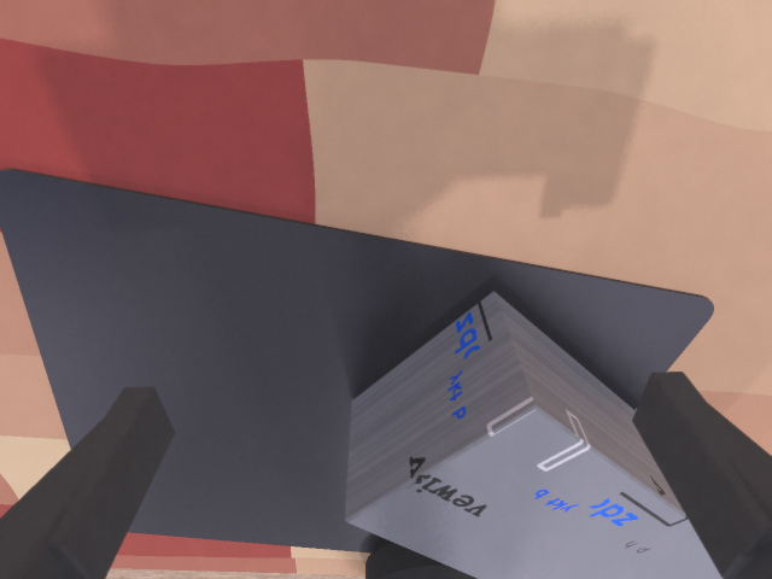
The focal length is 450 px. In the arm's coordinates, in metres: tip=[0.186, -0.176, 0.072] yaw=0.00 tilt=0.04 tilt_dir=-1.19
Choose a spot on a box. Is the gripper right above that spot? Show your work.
Box: at (513, 462)
Going straight down, the gripper lands at: (391, 234)
Gap right in the picture ≈ 0.034 m
Gap up in the picture ≈ -0.049 m
Picture right, in the arm's axes = (cos(yaw), sin(yaw)) = (cos(0.00), sin(0.00)) = (1.000, 0.000)
Picture up, in the arm's axes = (-sin(yaw), cos(yaw)) = (0.000, 1.000)
Move = gap right × picture right + gap up × picture up = 0.034 × (1.000, 0.000) + (-0.049) × (0.000, 1.000) = (0.034, -0.049) m
New position = tip + move = (0.186, -0.176) + (0.034, -0.049) = (0.220, -0.225) m
Length of the move = √(0.034² + (-0.049)²) = 0.060 m
Lined up (within 0.02 m)? 0.060 ≥ 0.02, so no
